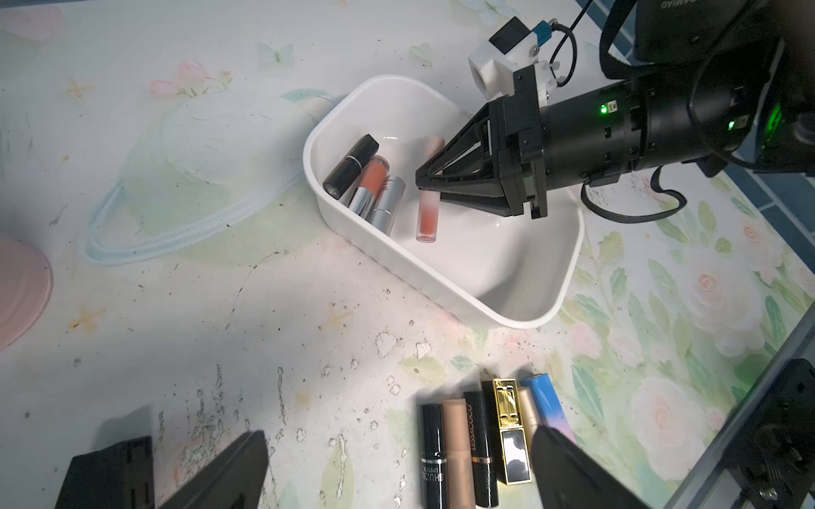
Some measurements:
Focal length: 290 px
Find the gripper displacement, left-right and up-down in the camera view, that aligns it with the pale pink gloss tube. (in inches)
right by 1.1 inches, up by 1.1 inches
How far in front of the tool tip does the pale pink gloss tube sit along the gripper's axis, ignoring sideways offset in inches?
7.6 inches
